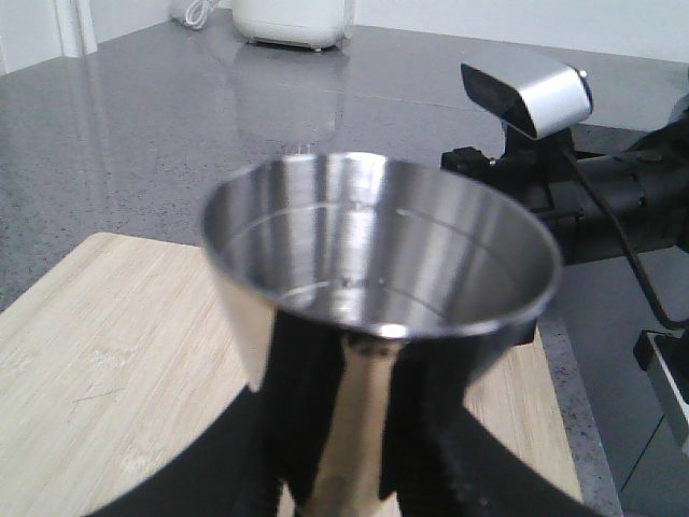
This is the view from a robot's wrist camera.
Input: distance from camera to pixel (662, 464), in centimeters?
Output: 95.6 centimeters
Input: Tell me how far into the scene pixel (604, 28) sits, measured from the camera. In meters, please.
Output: 1.158 meters
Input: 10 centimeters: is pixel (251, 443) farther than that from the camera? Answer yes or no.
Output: No
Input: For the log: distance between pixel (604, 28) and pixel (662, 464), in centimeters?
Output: 88.0 centimeters
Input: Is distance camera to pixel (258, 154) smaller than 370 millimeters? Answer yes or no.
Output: No
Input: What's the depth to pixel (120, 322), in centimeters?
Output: 27.3 centimeters
